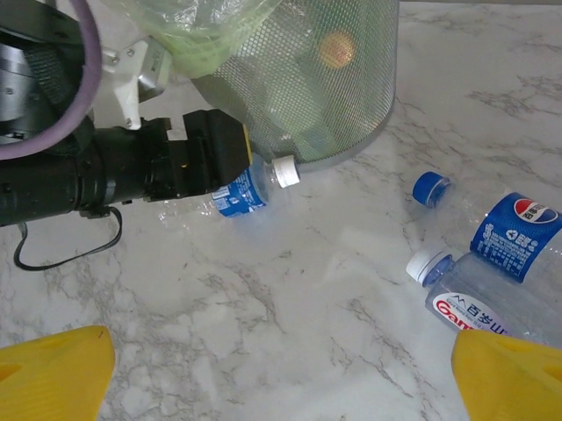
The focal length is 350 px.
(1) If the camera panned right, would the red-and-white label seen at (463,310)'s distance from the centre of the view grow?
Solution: no
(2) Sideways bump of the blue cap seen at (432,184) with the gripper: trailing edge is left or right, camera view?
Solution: left
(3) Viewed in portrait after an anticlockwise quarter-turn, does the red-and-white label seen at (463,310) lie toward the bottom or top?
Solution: top
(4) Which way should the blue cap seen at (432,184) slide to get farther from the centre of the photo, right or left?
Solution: right
